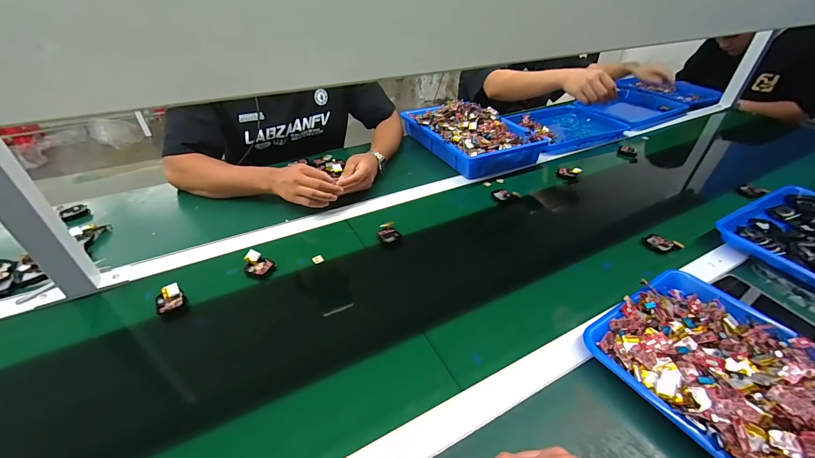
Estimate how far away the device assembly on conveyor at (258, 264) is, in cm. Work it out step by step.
Endpoints: (246, 254), (273, 272)
Physical size ≈ 5.4 cm
Size in the image = √((273 - 246)² + (272 - 254)²) = 32 px
Focal length ≈ 340 px
Depth = focal length · physical size / size in the image = 340 · 5.4 / 32 = 57.4 cm
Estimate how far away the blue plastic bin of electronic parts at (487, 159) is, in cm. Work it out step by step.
Endpoints: (400, 115), (548, 143)
Physical size ≈ 41.5 cm
Size in the image = √((548 - 400)² + (143 - 115)²) = 151 px
Depth = focal length · physical size / size in the image = 340 · 41.5 / 151 = 93.4 cm
